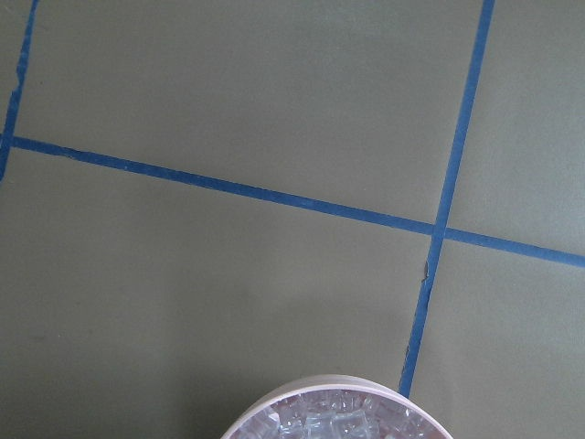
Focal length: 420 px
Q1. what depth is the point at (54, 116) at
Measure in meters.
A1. 0.387 meters

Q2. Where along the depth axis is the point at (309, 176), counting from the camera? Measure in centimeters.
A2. 38.4 centimeters

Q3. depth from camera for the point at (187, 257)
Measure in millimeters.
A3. 386 millimeters

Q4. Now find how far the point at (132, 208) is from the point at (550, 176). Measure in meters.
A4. 0.380 meters

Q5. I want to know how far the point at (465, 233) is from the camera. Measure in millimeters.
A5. 382 millimeters

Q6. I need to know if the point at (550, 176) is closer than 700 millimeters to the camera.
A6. yes

